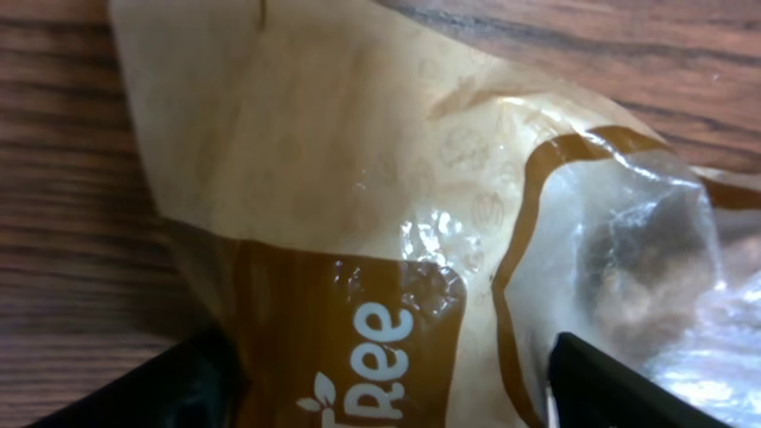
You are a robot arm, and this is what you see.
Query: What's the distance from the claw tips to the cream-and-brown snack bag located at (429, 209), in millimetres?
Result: Around 45 mm.
